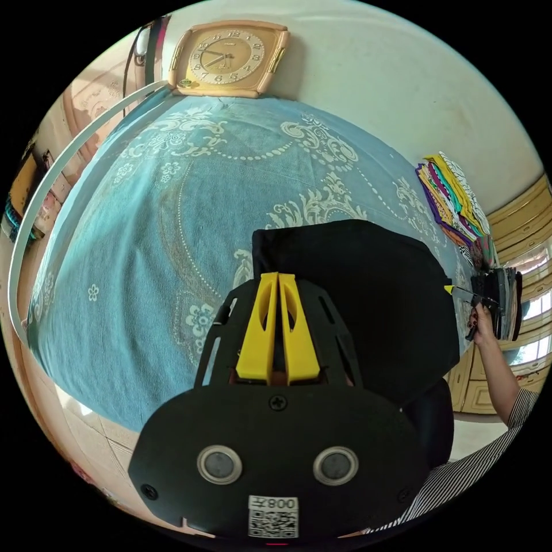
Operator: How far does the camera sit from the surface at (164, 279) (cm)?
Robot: 20.2
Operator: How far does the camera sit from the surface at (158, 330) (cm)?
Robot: 18.2
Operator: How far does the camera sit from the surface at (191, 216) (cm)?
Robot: 23.8
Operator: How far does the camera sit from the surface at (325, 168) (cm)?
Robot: 36.8
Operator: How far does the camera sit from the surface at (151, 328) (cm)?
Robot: 18.0
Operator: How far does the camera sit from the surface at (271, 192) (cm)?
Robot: 29.5
